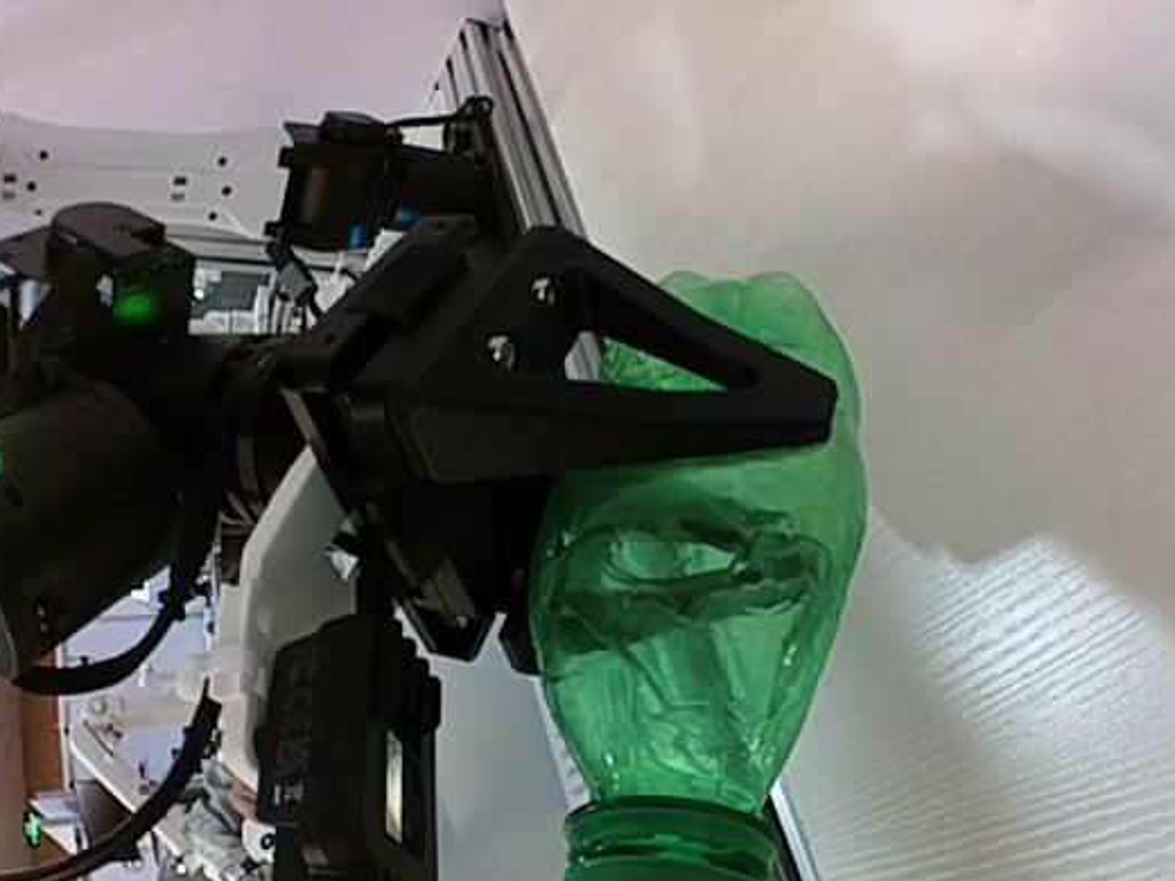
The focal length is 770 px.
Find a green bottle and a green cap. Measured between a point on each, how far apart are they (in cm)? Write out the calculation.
Green bottle: at (688, 581), depth ~ 12.4 cm
Green cap: at (669, 870), depth ~ 9.2 cm
Offset across the image ~ 3.5 cm
Depth offset = 12.4 - 9.2 = 3.2 cm
Straight-line distance = sqrt(offset across the image**2 + depth offset**2) = sqrt(3.5**2 + 3.2**2) = 4.7 cm
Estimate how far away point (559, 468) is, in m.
0.136
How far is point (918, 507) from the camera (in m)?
0.237
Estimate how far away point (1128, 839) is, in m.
0.179
